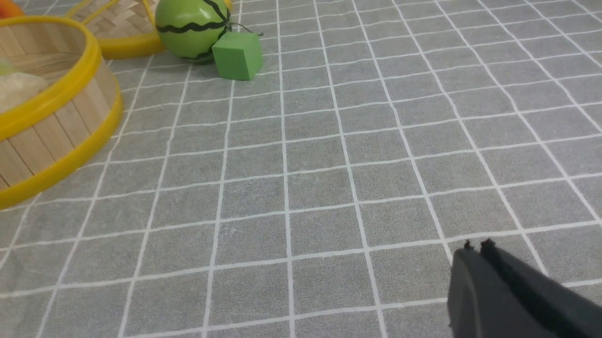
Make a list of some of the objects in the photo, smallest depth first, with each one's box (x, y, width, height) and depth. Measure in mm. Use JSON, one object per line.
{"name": "wooden basket", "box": [0, 16, 123, 193], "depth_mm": 325}
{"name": "green cube", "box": [212, 32, 51, 49], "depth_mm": 411}
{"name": "green striped watermelon", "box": [155, 0, 76, 63], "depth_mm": 414}
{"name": "wooden basket", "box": [66, 0, 99, 59], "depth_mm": 496}

